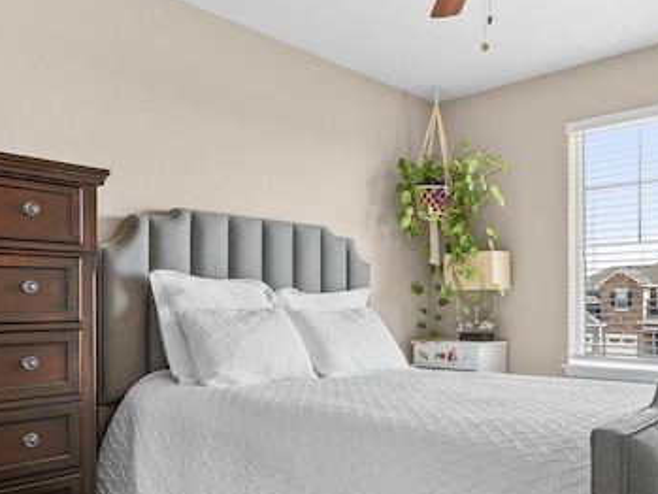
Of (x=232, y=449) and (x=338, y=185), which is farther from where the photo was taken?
(x=338, y=185)

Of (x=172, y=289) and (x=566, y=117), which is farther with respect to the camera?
(x=566, y=117)

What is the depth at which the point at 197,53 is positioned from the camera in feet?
11.2

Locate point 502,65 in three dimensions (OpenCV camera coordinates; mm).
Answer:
(1137, -1173, 4053)

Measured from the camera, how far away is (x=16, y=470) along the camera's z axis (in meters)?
2.10

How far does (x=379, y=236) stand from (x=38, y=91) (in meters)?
2.30

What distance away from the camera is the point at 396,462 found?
1.59m

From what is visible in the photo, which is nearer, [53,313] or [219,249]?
[53,313]

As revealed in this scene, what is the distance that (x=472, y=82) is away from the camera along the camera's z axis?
438cm

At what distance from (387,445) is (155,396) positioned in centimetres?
122

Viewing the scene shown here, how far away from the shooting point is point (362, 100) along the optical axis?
432 cm

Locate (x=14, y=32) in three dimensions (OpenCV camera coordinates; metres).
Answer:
(-1.31, -0.89, 2.81)

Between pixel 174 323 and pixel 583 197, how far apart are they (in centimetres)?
276

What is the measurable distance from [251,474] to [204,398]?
18.0 inches

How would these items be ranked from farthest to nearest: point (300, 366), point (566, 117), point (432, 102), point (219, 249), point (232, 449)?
point (432, 102) → point (566, 117) → point (219, 249) → point (300, 366) → point (232, 449)

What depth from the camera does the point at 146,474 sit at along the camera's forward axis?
2.39 meters

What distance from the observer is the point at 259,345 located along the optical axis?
8.79 ft

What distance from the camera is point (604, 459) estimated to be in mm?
1187

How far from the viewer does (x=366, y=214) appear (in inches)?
169

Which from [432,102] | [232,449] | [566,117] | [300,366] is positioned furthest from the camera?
[432,102]

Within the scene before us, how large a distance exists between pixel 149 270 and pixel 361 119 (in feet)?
6.40

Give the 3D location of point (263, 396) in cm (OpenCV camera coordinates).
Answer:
(-23, 54, 220)

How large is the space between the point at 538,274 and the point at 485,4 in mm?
1798
